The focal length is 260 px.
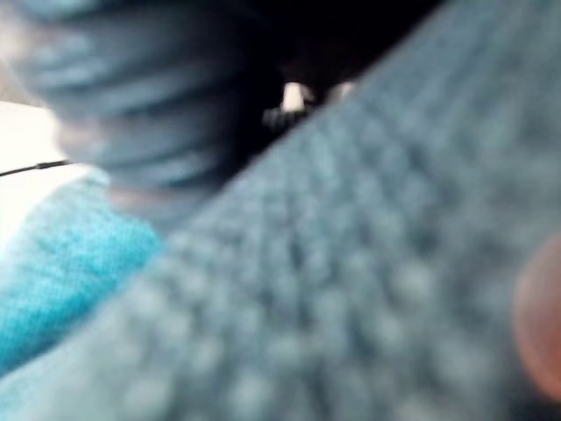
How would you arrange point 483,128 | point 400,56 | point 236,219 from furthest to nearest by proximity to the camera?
point 236,219
point 483,128
point 400,56

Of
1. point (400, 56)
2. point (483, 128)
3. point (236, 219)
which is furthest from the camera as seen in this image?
point (236, 219)

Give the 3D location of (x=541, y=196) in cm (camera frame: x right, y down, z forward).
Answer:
(4.6, -0.4, 4.4)

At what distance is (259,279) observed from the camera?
84mm

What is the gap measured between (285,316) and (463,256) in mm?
50

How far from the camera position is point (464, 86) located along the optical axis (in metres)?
0.08

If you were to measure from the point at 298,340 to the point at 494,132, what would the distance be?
7.8 cm

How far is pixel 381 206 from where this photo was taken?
8.0cm

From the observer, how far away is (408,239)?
0.07 m

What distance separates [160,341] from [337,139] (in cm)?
9.0

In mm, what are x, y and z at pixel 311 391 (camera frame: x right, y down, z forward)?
(10, 43, 67)

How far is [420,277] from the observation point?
7.0 cm

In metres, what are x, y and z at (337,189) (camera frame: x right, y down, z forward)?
(0.022, -0.010, 0.088)

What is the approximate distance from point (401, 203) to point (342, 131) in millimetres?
36

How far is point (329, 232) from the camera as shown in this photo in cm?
8.4

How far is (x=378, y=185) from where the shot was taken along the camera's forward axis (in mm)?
83

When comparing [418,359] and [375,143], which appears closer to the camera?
[418,359]

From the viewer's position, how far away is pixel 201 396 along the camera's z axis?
7.1cm

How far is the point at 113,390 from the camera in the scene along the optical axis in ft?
0.25

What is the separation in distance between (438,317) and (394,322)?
11mm

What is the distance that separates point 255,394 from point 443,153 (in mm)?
85

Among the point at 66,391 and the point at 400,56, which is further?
the point at 66,391
